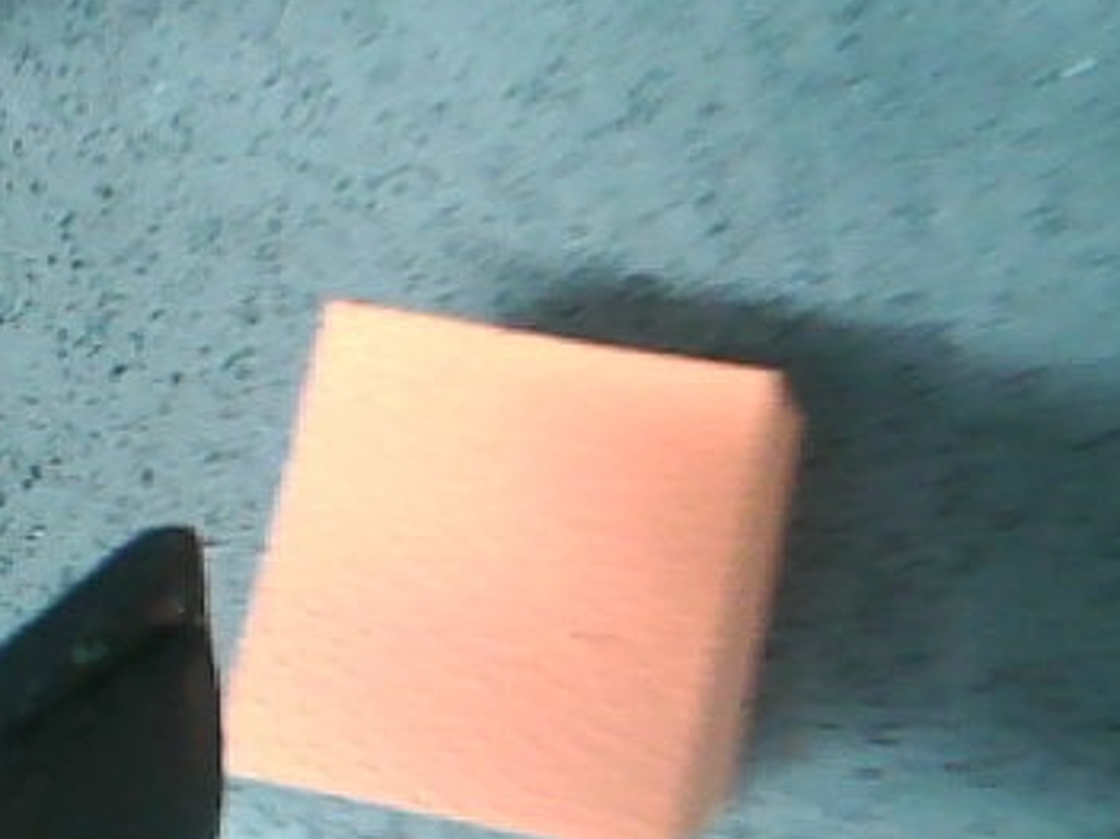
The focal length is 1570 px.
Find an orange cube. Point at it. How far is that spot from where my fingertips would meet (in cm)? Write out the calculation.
Where the fingertips would meet: at (719, 623), depth ≈ 11.7 cm
Orange cube: at (515, 582), depth ≈ 19.3 cm
Ahead = object depth - fingertip depth = 19.3 - 11.7 = 7.6 cm
Right of the fingertips ≈ -2.3 cm
Down from the fingertips ≈ 1.6 cm
Straight-line distance = √(ahead² + right² + down²) = √(7.6² + (-2.3)² + 1.6²) = 8.1 cm
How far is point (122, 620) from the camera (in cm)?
9.8
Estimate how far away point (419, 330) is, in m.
0.202
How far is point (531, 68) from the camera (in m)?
0.274
